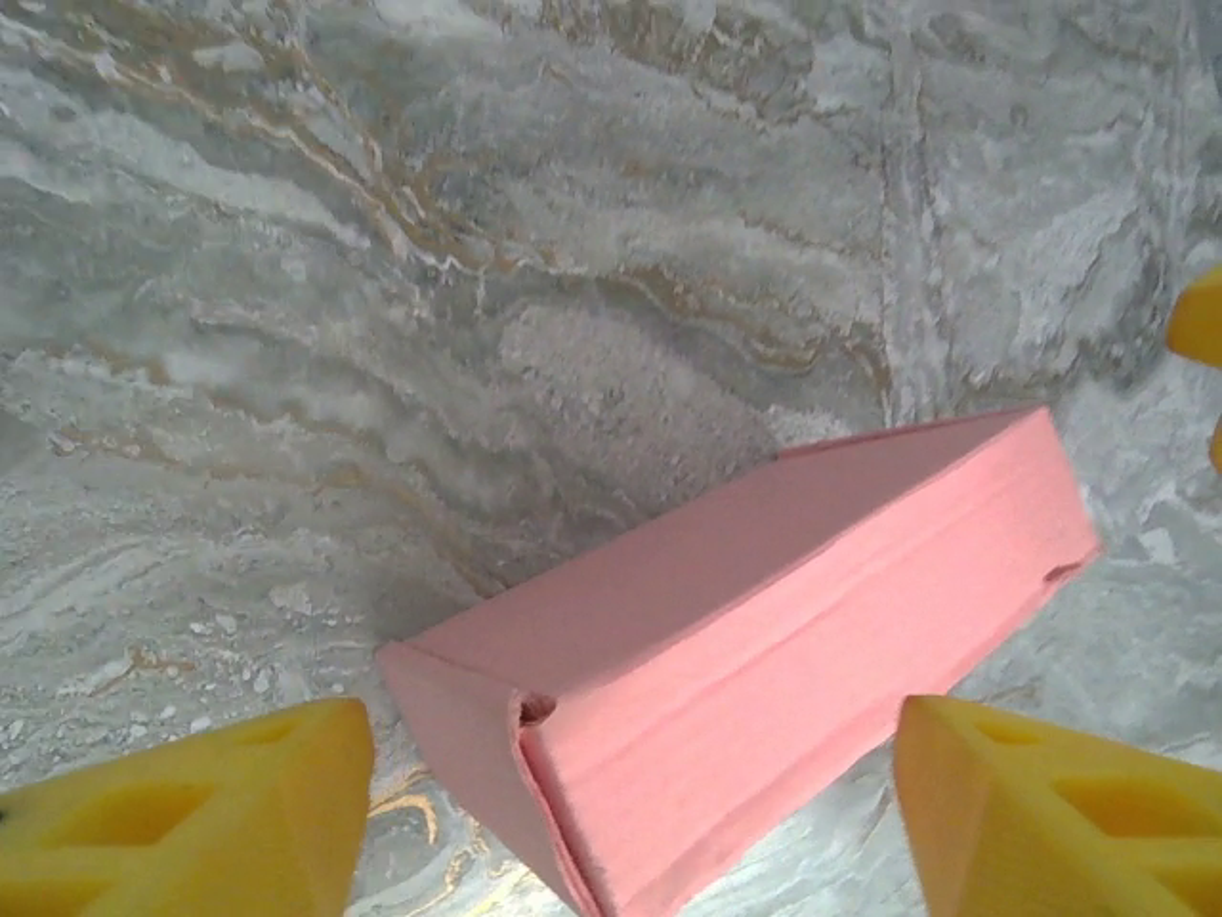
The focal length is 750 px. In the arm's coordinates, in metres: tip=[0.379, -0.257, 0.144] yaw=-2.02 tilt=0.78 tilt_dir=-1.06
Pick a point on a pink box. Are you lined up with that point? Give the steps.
Pink box: at (762, 631)
Where the gripper would land if lowered straight down: (552, 713)
Error right in the picture ~ 0.040 m
Error up in the picture ~ 0.011 m
Picture right, in the arm's axes = (cos(yaw), sin(yaw)) = (cos(-2.02), sin(-2.02)) = (-0.434, -0.901)
Picture up, in the arm's axes = (-sin(yaw), cos(yaw)) = (0.901, -0.434)
Move = error right * picture right + error up * picture up = 0.040 * (-0.434, -0.901) + 0.011 * (0.901, -0.434) = (-0.007, -0.041) m
New position = tip + move = (0.379, -0.257) + (-0.007, -0.041) = (0.372, -0.298) m
Distance to move = sqrt((-0.007)**2 + (-0.041)**2) = 0.042 m
Lined up (within 0.02 m)? 0.042 >= 0.02, so no
